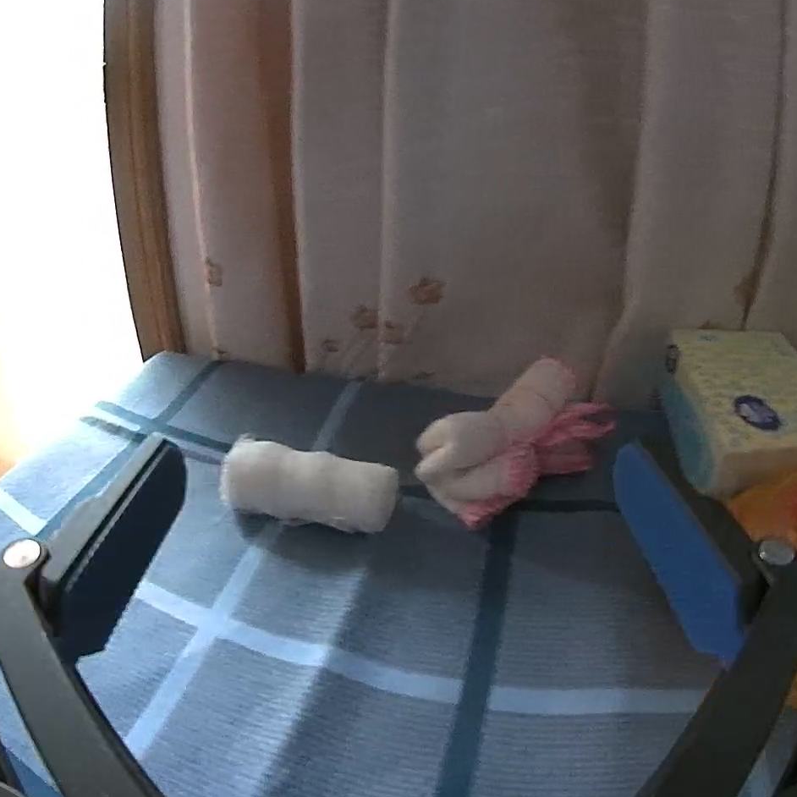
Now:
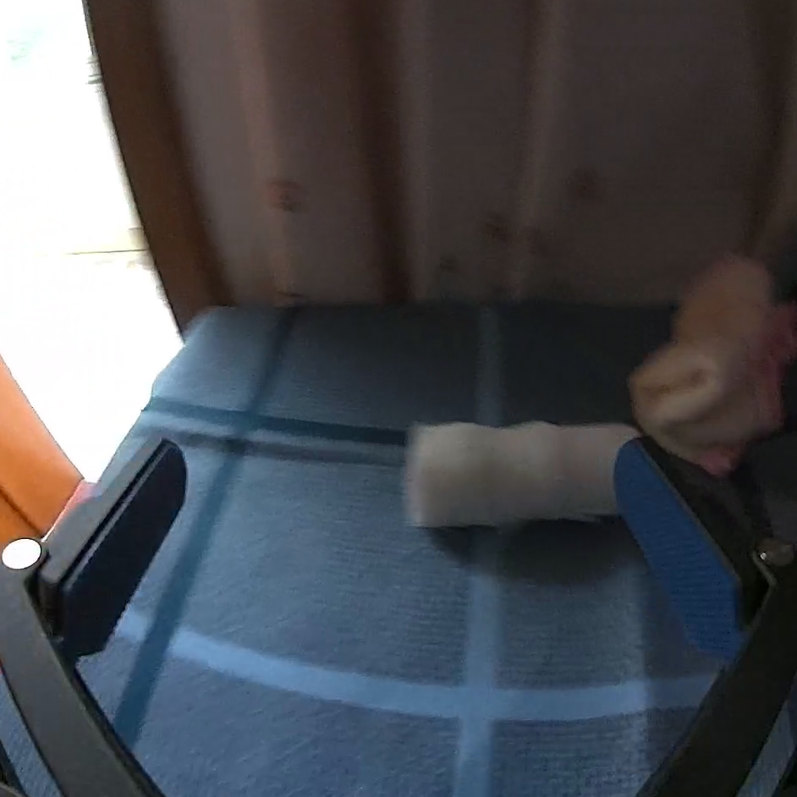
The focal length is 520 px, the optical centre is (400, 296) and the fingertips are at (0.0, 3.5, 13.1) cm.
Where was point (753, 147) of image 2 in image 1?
[596, 265]
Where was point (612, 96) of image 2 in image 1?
[449, 218]
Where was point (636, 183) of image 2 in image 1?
[478, 291]
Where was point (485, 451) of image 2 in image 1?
[275, 461]
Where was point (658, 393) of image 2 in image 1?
[427, 452]
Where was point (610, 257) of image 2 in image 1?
[460, 353]
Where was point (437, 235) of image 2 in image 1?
[316, 319]
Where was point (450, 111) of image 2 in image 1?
[325, 224]
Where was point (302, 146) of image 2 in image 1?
[220, 235]
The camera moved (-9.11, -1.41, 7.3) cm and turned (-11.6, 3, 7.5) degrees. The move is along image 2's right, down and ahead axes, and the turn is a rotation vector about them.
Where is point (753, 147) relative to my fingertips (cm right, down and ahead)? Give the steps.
Match in image 1: (596, 265)
Lens distortion: too large to triangulate
Depth by eye ≈ 21.5 cm
Right of the camera ≈ 18.3 cm
Down from the camera ≈ -7.7 cm
From the fingertips = (right, down, depth) − fingertips = (18.3, -7.7, 21.5) − (0.0, 3.5, 13.1) = (18.3, -11.2, 8.4) cm
Between the fingers? no
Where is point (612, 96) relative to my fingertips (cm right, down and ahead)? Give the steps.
Match in image 1: (449, 218)
Lens distortion: too large to triangulate
Depth by eye ≈ 19.8 cm
Right of the camera ≈ 9.1 cm
Down from the camera ≈ -8.6 cm
From the fingertips = (right, down, depth) − fingertips = (9.1, -8.6, 19.8) − (0.0, 3.5, 13.1) = (9.1, -12.1, 6.7) cm
Between the fingers? no
